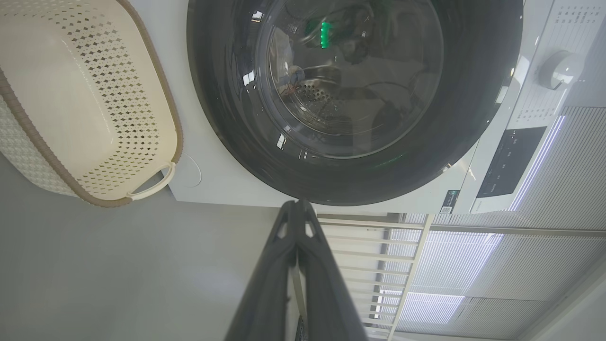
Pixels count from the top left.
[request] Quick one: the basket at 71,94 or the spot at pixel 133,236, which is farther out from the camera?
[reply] the spot at pixel 133,236
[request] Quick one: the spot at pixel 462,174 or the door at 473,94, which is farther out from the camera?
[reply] the spot at pixel 462,174
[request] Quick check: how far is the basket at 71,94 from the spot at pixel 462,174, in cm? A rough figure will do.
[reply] approximately 69cm
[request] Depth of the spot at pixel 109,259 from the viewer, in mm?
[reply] approximately 422mm
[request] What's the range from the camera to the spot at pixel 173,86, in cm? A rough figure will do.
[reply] approximately 41cm
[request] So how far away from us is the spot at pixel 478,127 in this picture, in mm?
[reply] approximately 331mm
